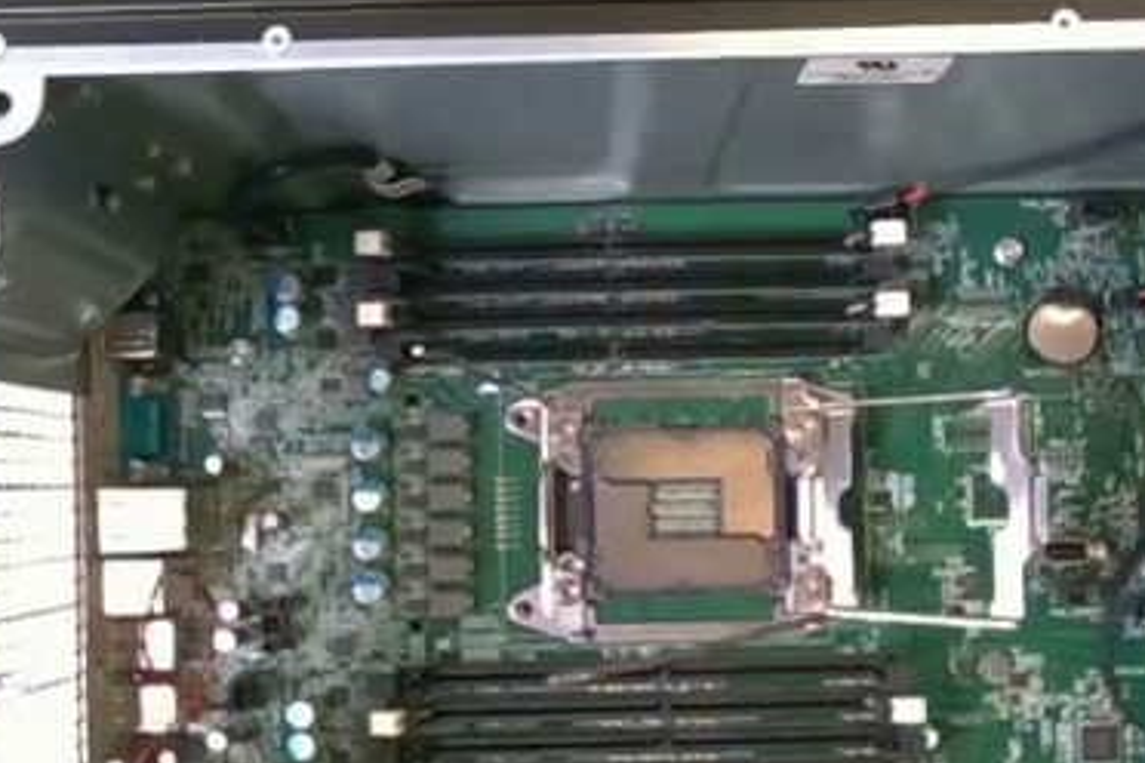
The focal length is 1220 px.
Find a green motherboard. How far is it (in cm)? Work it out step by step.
Position in the image: (681, 527)
Edge pixels: (186, 640), (1093, 601)
Size in pixels = sqrt((1093 - 186)^2 + (640 - 601)^2) = 908 px
True size ≈ 26.5 cm
Distance from the camera = focal length * true size / size in pixels = 1220 * 26.5 / 908 = 35.6 cm
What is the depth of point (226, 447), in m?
0.359
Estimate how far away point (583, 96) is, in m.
0.267
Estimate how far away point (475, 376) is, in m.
0.359
